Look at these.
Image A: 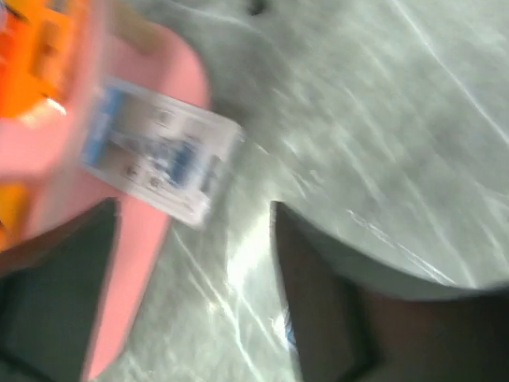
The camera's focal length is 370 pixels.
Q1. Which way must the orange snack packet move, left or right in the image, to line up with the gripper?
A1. right

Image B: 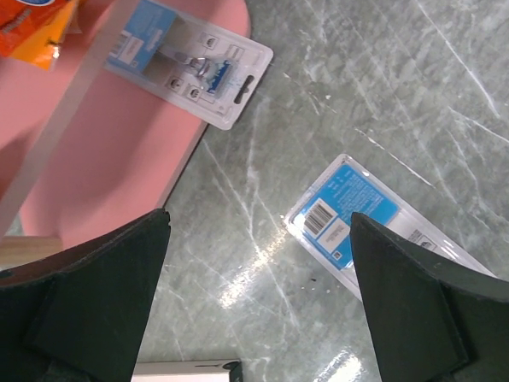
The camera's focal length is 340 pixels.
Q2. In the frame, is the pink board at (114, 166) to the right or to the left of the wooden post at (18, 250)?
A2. right

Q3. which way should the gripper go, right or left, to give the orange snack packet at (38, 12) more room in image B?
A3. right

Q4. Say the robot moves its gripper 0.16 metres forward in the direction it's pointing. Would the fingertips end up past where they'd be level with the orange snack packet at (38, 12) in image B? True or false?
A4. True

